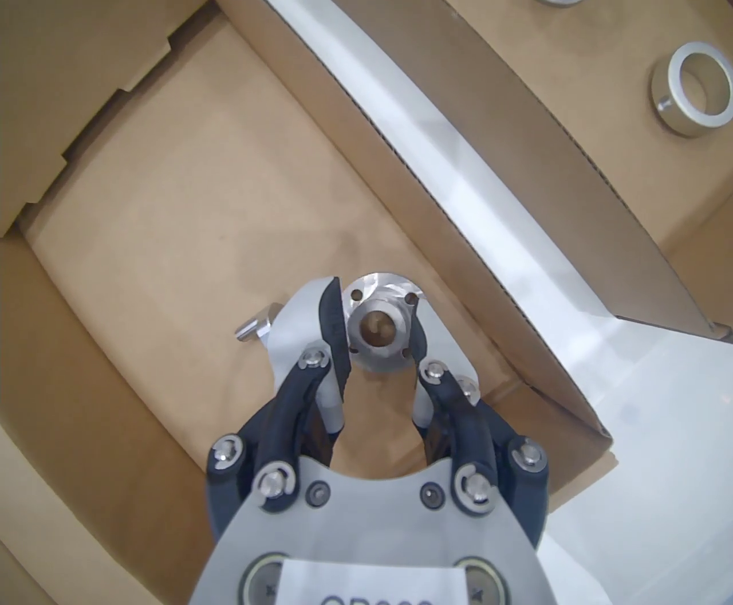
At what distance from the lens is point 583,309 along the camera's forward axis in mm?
155

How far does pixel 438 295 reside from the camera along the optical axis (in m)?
0.157

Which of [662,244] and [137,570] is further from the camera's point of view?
[662,244]

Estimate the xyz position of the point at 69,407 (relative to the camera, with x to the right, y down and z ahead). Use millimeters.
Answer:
(-157, 55, 134)

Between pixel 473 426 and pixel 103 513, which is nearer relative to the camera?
pixel 473 426

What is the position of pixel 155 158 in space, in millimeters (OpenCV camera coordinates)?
(-124, -87, 156)

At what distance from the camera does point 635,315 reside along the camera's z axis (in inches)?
5.14

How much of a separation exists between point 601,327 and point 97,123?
0.330 metres

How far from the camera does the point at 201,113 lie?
0.151 m

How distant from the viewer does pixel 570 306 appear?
15.5 centimetres

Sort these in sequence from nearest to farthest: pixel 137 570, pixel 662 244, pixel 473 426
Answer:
pixel 473 426
pixel 137 570
pixel 662 244

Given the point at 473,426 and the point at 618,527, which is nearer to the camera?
the point at 473,426

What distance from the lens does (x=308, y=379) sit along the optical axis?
0.285 feet

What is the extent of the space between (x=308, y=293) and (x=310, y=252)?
0.052 m

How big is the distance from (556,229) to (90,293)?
282 millimetres

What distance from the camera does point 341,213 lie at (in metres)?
0.154

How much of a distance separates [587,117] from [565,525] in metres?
0.255

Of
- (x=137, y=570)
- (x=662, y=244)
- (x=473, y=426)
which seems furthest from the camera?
(x=662, y=244)

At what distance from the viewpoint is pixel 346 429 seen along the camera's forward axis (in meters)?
0.170

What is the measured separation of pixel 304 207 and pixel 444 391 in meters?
0.123

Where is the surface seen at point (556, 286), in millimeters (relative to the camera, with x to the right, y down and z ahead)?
(111, -10, 155)

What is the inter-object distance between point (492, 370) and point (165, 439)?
0.669 feet

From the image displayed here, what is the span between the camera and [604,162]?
143mm
